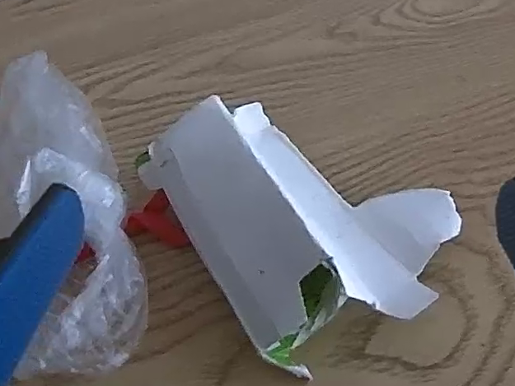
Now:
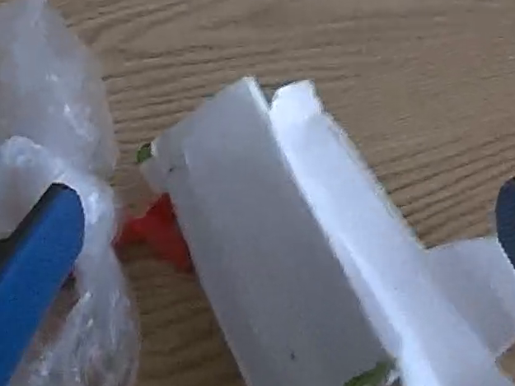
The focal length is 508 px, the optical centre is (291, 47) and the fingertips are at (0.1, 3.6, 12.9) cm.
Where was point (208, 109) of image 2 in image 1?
[187, 118]
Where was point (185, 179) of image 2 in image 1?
[175, 168]
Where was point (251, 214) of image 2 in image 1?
[227, 188]
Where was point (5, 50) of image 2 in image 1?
[19, 96]
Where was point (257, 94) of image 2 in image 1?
[223, 106]
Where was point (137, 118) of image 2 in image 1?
[129, 147]
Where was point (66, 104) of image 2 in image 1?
[81, 125]
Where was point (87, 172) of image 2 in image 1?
[101, 172]
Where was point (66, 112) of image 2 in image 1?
[82, 130]
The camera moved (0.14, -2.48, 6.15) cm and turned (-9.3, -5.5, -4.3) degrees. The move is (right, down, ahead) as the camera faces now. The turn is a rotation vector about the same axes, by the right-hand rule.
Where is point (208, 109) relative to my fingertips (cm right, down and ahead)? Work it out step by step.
Match in image 1: (187, 118)
Lens distortion: small
Corrected for the turn = (187, 118) rotated by (9.3, 5.5, 4.3) degrees = (236, 29)
Parallax in y = 29 - 109 = -80 px
Pixels from centre = 29 - 47 = -18 px
Depth = (focal length * move down - pixels from centre * move ahead) / parallax = (508 * (-2.48) - (-18) * 6.15) / (-80) = (-1259.84 - (-110.7)) / (-80) = -1149.14 / (-80) = 14.4 cm
Right of the camera = (x - centre x) * depth / focal length = (208 - 291) * 14.4 / 508 = -2.4 cm
Down from the camera = (y - centre y) * depth / focal length = (109 - 47) * 14.4 / 508 = 1.8 cm
From the fingertips = (right, down, depth) - fingertips = (-2.4, 1.8, 14.4) - (0.1, 3.6, 12.9) = (-2.5, -1.8, 1.5) cm
Between the fingers? no
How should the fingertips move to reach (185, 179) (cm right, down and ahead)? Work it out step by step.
Match in image 1: (175, 168)
Lens distortion: small
Corrected for the turn = (175, 168) rotated by (9.3, 5.5, 4.3) degrees = (222, 75)
Parallax in y = 75 - 179 = -104 px
Pixels from centre = 75 - 47 = 28 px
Depth = (focal length * move down - pixels from centre * move ahead) / parallax = (508 * (-2.48) - 28 * 6.15) / (-104) = (-1259.84 - 172.2) / (-104) = -1432.04 / (-104) = 13.8 cm
Right of the camera ≈ -3.0 cm
Down from the camera ≈ 3.7 cm
From the fingertips = (right, down, depth) - fingertips = (-3.0, 3.7, 13.8) - (0.1, 3.6, 12.9) = (-3.1, 0.1, 0.9) cm
Between the fingers? maybe
